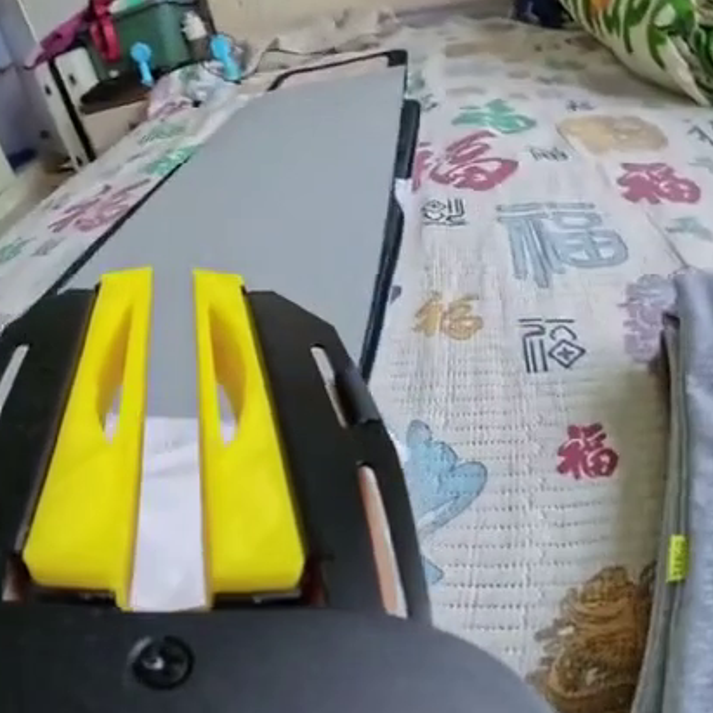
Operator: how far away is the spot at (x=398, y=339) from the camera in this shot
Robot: About 0.617 m
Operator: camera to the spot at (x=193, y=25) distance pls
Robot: About 2.225 m
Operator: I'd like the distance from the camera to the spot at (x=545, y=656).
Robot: About 0.350 m
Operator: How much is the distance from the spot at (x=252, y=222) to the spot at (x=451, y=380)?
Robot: About 0.490 m
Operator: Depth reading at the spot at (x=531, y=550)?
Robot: About 0.417 m
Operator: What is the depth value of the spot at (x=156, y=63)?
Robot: About 2.267 m
